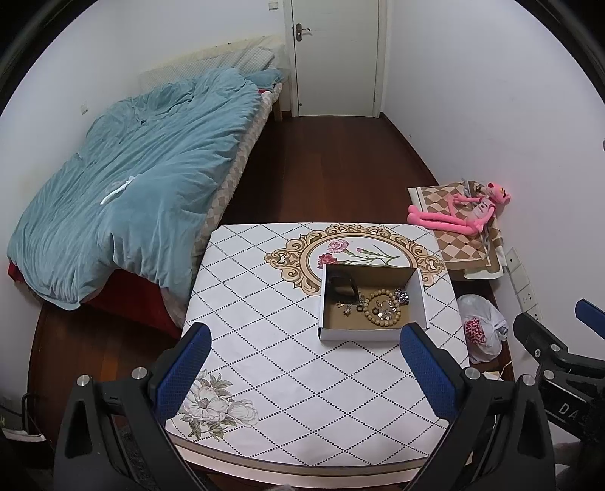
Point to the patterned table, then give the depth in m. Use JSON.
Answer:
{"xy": [264, 340], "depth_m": 0.398}

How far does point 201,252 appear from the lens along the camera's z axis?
557mm

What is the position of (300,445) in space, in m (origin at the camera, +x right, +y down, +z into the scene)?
(-0.007, 0.304, 0.284)

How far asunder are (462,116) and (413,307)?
3.690ft

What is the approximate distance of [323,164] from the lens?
4.978 ft

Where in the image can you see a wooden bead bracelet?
[382, 306]

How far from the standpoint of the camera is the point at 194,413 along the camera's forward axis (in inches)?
12.16

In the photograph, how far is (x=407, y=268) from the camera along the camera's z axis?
1.300ft

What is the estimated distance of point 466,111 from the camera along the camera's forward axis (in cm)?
79.0

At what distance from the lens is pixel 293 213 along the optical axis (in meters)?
1.224

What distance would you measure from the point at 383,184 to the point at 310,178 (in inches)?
18.31

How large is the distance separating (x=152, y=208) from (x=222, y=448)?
49.2cm

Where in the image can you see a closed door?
(334,56)

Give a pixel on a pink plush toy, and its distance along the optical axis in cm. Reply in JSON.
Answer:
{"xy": [459, 215], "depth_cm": 86.9}

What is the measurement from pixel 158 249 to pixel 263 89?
1542 mm

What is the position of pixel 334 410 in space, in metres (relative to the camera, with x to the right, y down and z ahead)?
(0.049, 0.252, 0.318)

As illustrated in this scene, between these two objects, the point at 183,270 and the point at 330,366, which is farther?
the point at 183,270

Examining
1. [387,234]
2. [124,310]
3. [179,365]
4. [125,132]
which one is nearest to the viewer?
[179,365]

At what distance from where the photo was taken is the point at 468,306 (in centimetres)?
73.7

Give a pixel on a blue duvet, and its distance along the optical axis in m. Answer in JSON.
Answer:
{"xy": [143, 177], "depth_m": 0.448}

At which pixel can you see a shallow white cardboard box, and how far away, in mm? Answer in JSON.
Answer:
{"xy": [372, 334], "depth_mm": 348}

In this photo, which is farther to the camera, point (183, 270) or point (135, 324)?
point (135, 324)

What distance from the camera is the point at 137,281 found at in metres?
0.460
